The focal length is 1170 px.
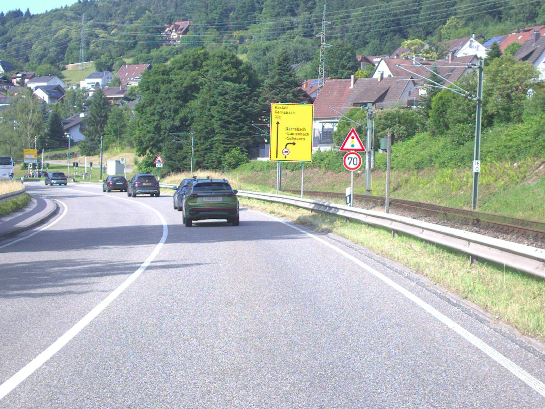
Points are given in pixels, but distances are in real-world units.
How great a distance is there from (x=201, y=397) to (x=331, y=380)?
114 centimetres

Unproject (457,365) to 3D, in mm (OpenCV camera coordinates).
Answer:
(1443, 1244, 9083)

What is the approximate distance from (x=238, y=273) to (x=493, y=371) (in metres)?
9.01

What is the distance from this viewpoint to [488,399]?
7798mm

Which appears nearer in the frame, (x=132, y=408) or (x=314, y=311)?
(x=132, y=408)

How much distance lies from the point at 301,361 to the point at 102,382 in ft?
5.54

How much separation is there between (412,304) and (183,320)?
9.31 ft

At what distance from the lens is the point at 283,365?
360 inches

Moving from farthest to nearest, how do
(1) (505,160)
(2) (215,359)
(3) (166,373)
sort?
(1) (505,160), (2) (215,359), (3) (166,373)

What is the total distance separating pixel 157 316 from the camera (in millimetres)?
12360

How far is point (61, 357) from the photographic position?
9.48 meters

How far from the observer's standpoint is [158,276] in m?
17.1

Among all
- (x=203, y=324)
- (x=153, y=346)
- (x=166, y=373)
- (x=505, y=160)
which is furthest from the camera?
(x=505, y=160)

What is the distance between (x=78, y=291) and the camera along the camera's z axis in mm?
15095

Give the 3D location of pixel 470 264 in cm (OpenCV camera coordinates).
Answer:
(269, 81, 1587)

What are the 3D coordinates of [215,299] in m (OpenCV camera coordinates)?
(-0.69, 1.13, 13.96)

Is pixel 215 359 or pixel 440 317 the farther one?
pixel 440 317

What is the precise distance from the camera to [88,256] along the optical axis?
70.5 ft

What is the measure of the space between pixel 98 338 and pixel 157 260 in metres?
9.53

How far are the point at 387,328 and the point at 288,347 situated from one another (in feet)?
5.26

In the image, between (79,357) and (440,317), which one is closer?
(79,357)

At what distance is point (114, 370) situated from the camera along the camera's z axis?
353 inches

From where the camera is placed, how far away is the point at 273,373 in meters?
8.83
